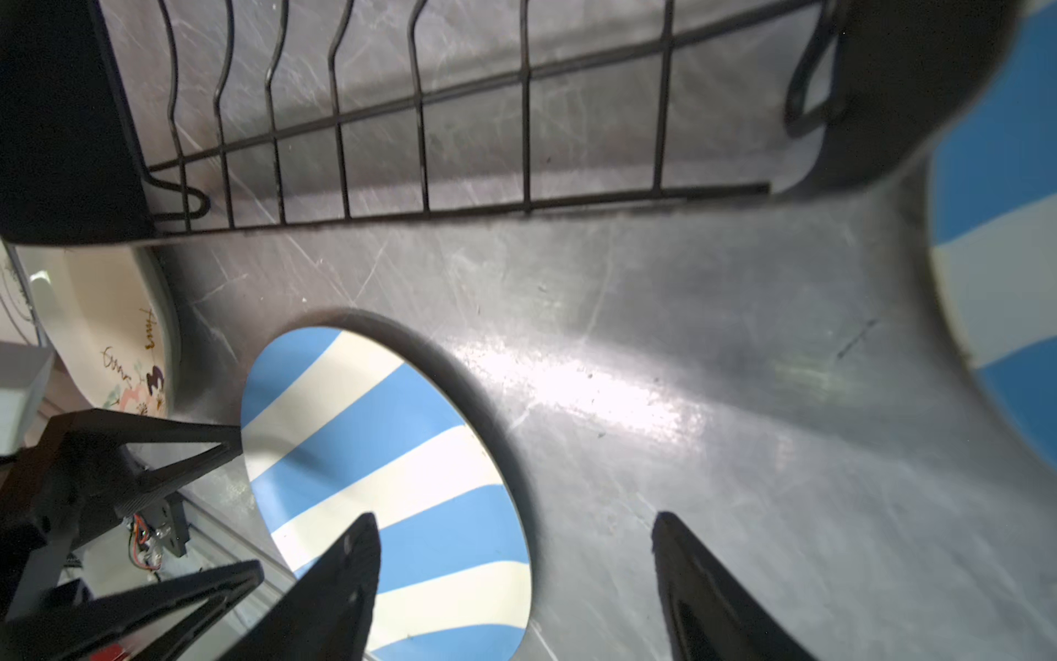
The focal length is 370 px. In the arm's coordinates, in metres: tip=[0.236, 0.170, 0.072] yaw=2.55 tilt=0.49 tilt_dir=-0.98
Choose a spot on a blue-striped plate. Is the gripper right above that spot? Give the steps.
Blue-striped plate: at (358, 442)
Spot straight below the gripper: (579, 415)
Error right in the image ≈ -0.119 m
Error up in the image ≈ -0.041 m
Image right, in the arm's axes = (cos(yaw), sin(yaw)) = (cos(2.55), sin(2.55)) = (-0.830, 0.558)
Image up, in the arm's axes = (-sin(yaw), cos(yaw)) = (-0.558, -0.830)
Move = error right × image right + error up × image up = -0.119 × (-0.830, 0.558) + (-0.041) × (-0.558, -0.830) = (0.122, -0.032) m
Target = tip + move = (0.236, 0.170) + (0.122, -0.032) = (0.358, 0.138) m
Distance to move = √(0.122² + (-0.032)²) = 0.126 m
Lined up (within 0.02 m)? 0.126 ≥ 0.02, so no
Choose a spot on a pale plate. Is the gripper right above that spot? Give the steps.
Pale plate: at (97, 290)
Spot straight below the gripper: (579, 415)
Error right in the image ≈ -0.401 m
Error up in the image ≈ 0.011 m
Image right, in the arm's axes = (cos(yaw), sin(yaw)) = (cos(2.55), sin(2.55)) = (-0.830, 0.558)
Image up, in the arm's axes = (-sin(yaw), cos(yaw)) = (-0.558, -0.830)
Move = error right × image right + error up × image up = -0.401 × (-0.830, 0.558) + 0.011 × (-0.558, -0.830) = (0.327, -0.233) m
Target = tip + move = (0.236, 0.170) + (0.327, -0.233) = (0.563, -0.063) m
Distance to move = √(0.327² + (-0.233)²) = 0.402 m
Lined up (within 0.02 m)? 0.402 ≥ 0.02, so no
